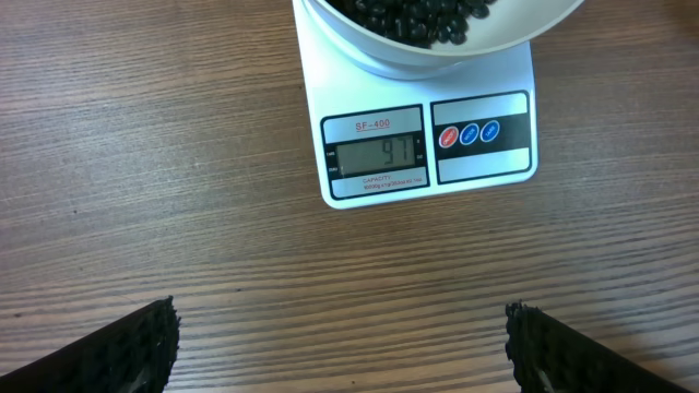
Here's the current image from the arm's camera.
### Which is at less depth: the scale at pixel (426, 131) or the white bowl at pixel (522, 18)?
The white bowl

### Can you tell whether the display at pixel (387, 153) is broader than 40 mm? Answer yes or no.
No

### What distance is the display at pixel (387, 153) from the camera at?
237 mm

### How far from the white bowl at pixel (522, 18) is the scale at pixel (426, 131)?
83 mm

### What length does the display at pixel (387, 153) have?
50 mm

